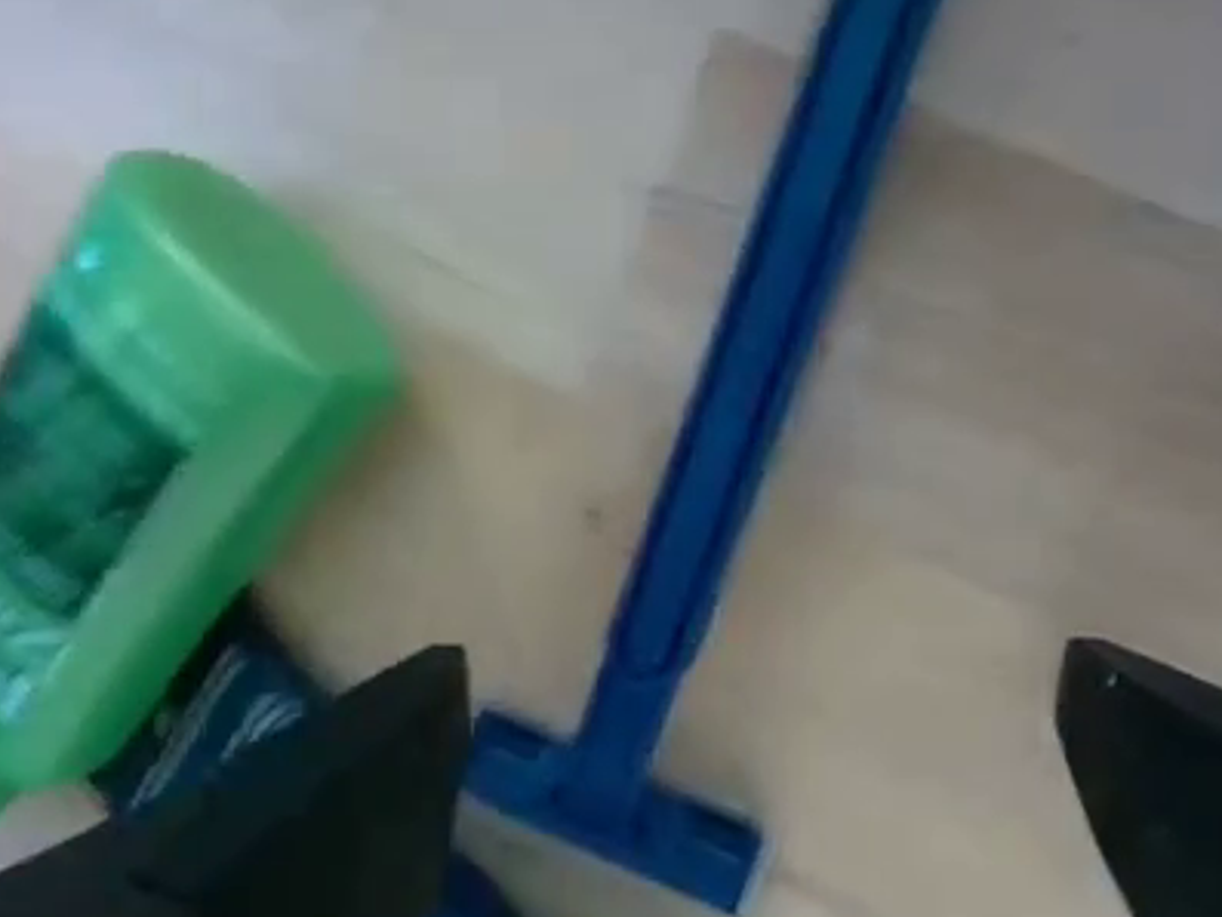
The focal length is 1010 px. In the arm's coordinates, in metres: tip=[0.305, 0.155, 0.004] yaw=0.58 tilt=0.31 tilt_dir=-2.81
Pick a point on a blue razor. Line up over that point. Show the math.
Blue razor: at (712, 503)
Going straight down, the gripper lands at: (807, 654)
Gap right in the picture: about -0.009 m
Gap up in the picture: about 0.021 m
Picture right, in the arm's axes = (cos(yaw), sin(yaw)) = (cos(0.58), sin(0.58)) = (0.836, 0.548)
Picture up, in the arm's axes = (-sin(yaw), cos(yaw)) = (-0.548, 0.836)
Move = gap right * picture right + gap up * picture up = -0.009 * (0.836, 0.548) + 0.021 * (-0.548, 0.836) = (-0.019, 0.013) m
New position = tip + move = (0.305, 0.155) + (-0.019, 0.013) = (0.286, 0.168) m
Distance to move = sqrt((-0.019)^2 + 0.013^2) = 0.023 m
Lined up to begin with (within 0.02 m)? 0.023 >= 0.02, so no
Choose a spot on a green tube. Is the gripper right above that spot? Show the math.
Green tube: at (84, 487)
Going straight down, the gripper lands at: (807, 654)
Gap right in the picture: about -0.074 m
Gap up in the picture: about 0.022 m
Picture right, in the arm's axes = (cos(yaw), sin(yaw)) = (cos(0.58), sin(0.58)) = (0.836, 0.548)
Picture up, in the arm's axes = (-sin(yaw), cos(yaw)) = (-0.548, 0.836)
Move = gap right * picture right + gap up * picture up = -0.074 * (0.836, 0.548) + 0.022 * (-0.548, 0.836) = (-0.074, -0.022) m
New position = tip + move = (0.305, 0.155) + (-0.074, -0.022) = (0.231, 0.133) m
Distance to move = sqrt((-0.074)^2 + (-0.022)^2) = 0.077 m
Lined up (within 0.02 m)? 0.077 >= 0.02, so no
